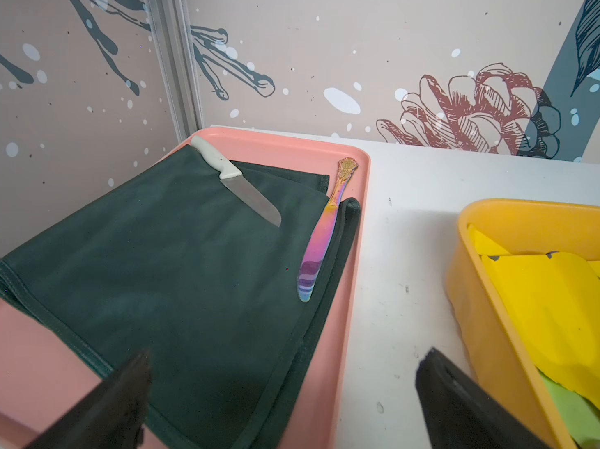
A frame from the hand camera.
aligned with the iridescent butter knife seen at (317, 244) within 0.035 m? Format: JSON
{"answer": false}

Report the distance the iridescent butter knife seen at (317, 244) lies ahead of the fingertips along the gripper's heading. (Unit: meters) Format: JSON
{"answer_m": 0.157}

